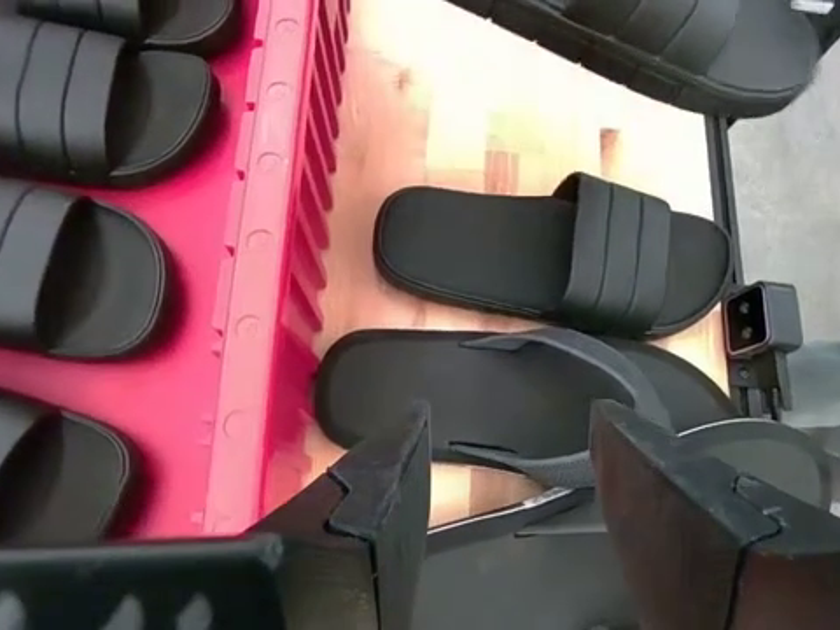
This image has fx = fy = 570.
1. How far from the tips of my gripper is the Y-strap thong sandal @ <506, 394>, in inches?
10.7
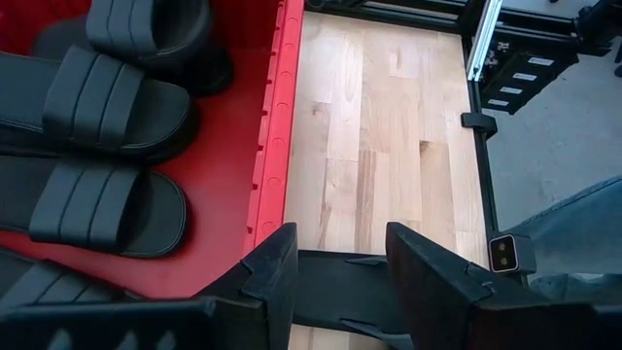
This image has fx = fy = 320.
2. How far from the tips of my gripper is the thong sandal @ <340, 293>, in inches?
11.3
